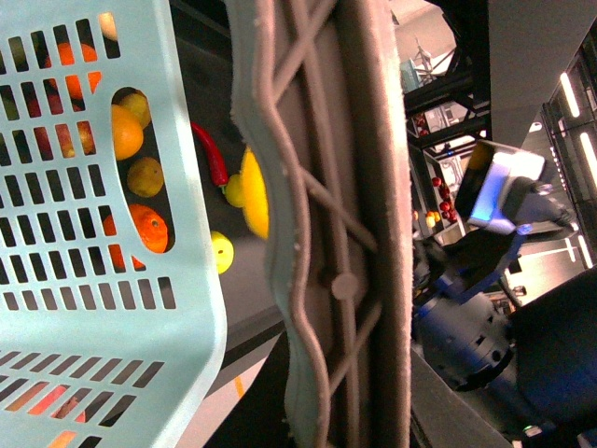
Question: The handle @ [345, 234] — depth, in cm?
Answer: 6.6 cm

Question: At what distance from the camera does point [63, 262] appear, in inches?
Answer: 9.5 in

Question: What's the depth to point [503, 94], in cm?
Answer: 63.7 cm

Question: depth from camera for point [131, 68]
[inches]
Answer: 8.1 in

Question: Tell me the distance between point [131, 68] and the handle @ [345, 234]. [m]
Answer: 0.194 m

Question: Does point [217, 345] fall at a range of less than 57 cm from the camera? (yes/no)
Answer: yes

